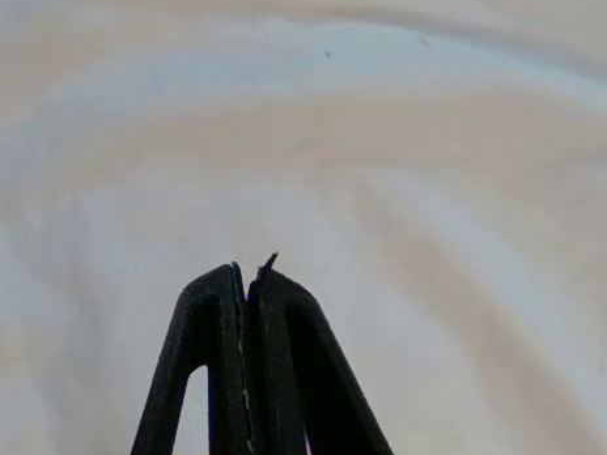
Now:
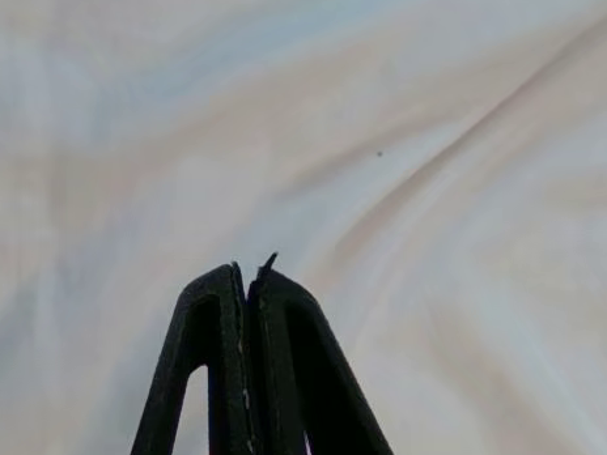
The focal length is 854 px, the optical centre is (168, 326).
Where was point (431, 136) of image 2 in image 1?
[430, 69]
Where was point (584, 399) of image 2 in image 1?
[574, 337]
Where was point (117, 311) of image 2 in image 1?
[115, 225]
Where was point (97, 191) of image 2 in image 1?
[98, 107]
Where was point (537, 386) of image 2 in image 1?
[527, 321]
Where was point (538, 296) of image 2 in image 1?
[532, 232]
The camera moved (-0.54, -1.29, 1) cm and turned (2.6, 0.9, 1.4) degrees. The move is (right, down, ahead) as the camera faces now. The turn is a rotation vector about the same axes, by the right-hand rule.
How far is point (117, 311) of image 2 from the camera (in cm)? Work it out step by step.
Match in image 1: (115, 225)
Lens distortion: small
Without the rotation = (115, 225) rotated by (-2.6, -0.9, -1.4) degrees = (100, 266)
Disparity in y = 266 − 311 = -45 px
Pixels from centre = 266 − 326 = -60 px
Depth = (focal length × move down − pixels from centre × move ahead) ÷ disparity = (854 × (-1.29) − (-60) × 1) ÷ (-45) = (-1101.66 − (-60)) ÷ (-45) = -1041.66 ÷ (-45) = 23.1 cm
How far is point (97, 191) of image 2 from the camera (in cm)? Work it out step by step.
Match in image 1: (98, 107)
Lens distortion: small
Without the rotation = (98, 107) rotated by (-2.6, -0.9, -1.4) degrees = (80, 149)
Disparity in y = 149 − 191 = -42 px
Pixels from centre = 149 − 326 = -177 px
Depth = (focal length × move down − pixels from centre × move ahead) ÷ disparity = (854 × (-1.29) − (-177) × 1) ÷ (-42) = (-1101.66 − (-177)) ÷ (-42) = -924.66 ÷ (-42) = 22.0 cm
